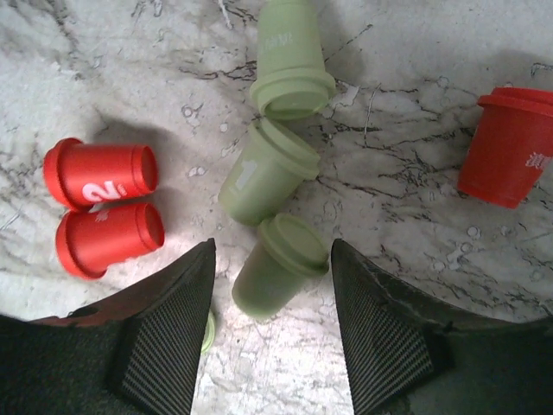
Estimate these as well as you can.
Question: Please compute the straight-line distance between the spot at (516, 251) and the spot at (182, 350). Report lengths in centimetres. Roughly is fine.
Answer: 15

Question: Camera-to-spot at (308, 136) range? Report lengths in centimetres. Roughly is fine.
Answer: 16

Question: Depth to the spot at (182, 350), please. Report lengths in centimetres. Roughly is fine.
Answer: 10

Question: For this image, is the camera closer to the spot at (410, 328) or not, when compared with the spot at (516, 251)?
Answer: Yes.

Question: Need depth of the spot at (182, 248) from the camera. Report lengths in centimetres. Roughly is fine.
Answer: 18

Question: Determine the distance from the spot at (182, 248) to the spot at (308, 136). Report lengths in centimetres. Roughly is fine.
Answer: 9

Question: What is the Euclidean distance between the spot at (30, 149) and the spot at (410, 328)? Report lengths in centimetres. Roughly is fine.
Answer: 21

Question: How far from the camera would you say the spot at (57, 215) is? Report lengths in centimetres. Roughly is fine.
Answer: 19

